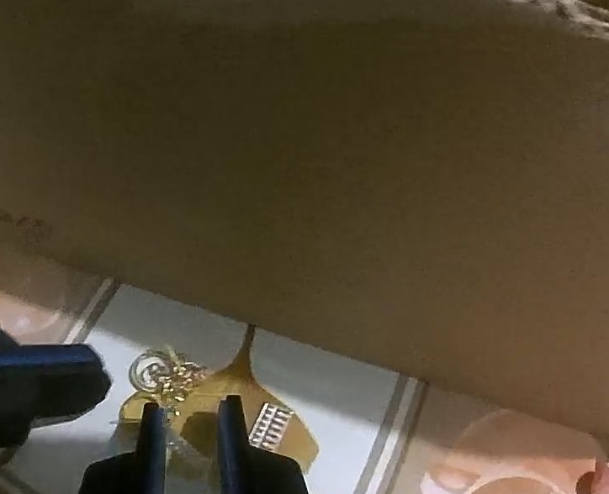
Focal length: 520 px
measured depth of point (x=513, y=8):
2.0 in
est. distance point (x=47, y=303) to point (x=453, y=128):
5.3 in
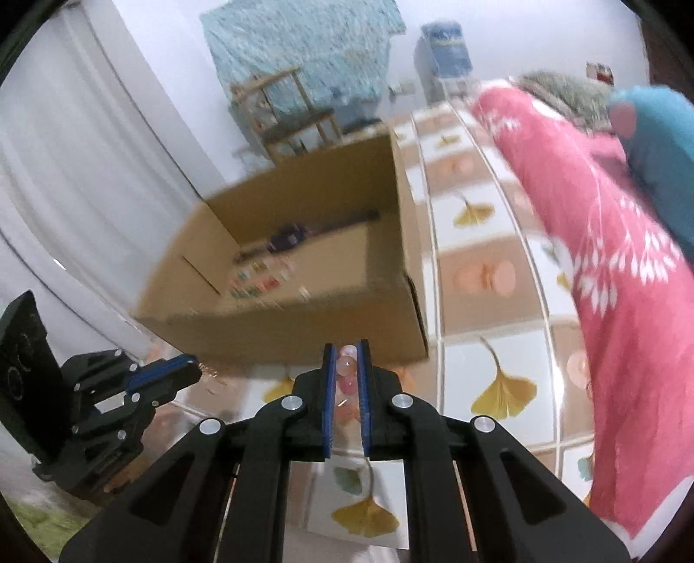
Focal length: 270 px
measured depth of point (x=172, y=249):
11.9 in
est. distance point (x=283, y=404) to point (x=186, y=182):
74.8 in
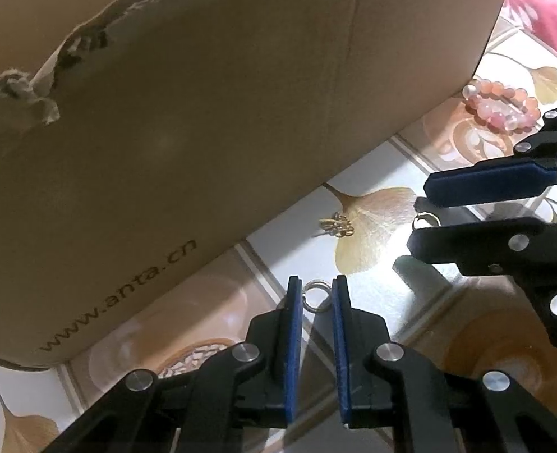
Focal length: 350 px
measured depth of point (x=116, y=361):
4.8 in
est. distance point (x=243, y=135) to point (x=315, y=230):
2.5 in
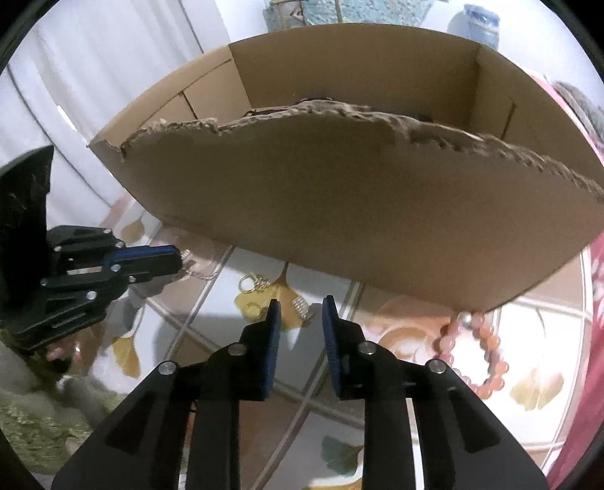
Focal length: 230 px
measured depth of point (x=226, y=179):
3.6 in
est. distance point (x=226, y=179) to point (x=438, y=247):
3.6 in
